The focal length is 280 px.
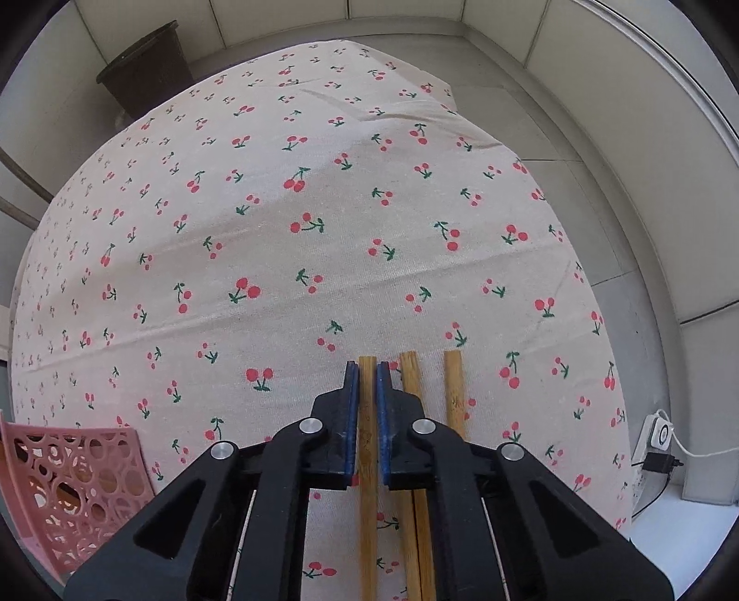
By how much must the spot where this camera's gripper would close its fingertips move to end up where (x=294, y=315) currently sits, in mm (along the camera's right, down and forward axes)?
(-35, -29, 2)

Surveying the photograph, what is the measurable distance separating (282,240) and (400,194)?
0.069m

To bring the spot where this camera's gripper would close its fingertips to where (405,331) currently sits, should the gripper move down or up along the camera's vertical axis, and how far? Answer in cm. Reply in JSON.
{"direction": "up", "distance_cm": 2.1}

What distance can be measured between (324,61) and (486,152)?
0.553ft

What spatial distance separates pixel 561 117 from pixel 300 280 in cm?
78.2

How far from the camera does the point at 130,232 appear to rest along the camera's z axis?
0.464 feet

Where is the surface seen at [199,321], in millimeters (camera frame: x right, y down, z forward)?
(-90, 11, 132)

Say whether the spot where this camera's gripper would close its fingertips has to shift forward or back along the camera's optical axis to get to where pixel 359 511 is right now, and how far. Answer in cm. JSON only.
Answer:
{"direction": "back", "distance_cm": 2.3}

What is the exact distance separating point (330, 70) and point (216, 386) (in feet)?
0.824

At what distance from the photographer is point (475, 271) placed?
0.139 metres

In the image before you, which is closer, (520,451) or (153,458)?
(520,451)

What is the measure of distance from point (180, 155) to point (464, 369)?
0.238m

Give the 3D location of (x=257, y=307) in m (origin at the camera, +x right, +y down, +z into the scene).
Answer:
(-0.055, 0.003, 0.133)

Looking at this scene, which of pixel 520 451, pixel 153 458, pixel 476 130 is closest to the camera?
pixel 520 451

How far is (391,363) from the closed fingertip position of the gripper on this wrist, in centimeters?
1.3

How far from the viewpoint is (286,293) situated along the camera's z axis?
0.442ft

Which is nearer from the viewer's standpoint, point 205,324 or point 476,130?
point 205,324

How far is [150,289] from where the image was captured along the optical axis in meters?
0.135

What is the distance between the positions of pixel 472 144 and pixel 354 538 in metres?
0.245

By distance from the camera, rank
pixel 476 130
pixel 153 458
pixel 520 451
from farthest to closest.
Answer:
pixel 476 130 → pixel 153 458 → pixel 520 451

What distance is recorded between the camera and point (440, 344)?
0.129 m

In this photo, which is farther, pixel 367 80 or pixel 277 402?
pixel 367 80

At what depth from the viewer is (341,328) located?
0.430 feet

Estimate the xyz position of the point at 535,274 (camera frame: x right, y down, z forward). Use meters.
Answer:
(0.092, -0.015, 0.139)

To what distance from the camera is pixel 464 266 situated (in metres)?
0.139

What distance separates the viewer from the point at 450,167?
0.158 m

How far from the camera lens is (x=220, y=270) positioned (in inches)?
5.40
